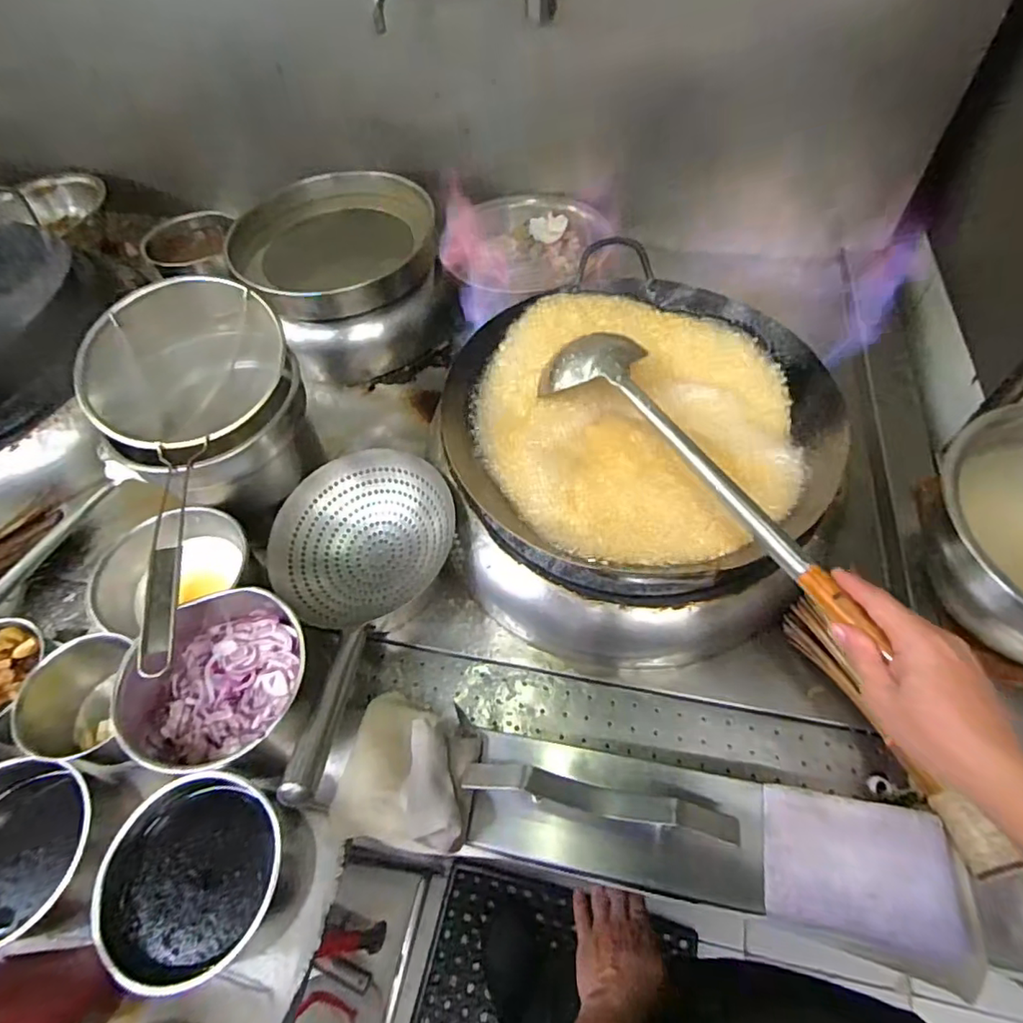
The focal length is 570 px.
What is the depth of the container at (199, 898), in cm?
54.0
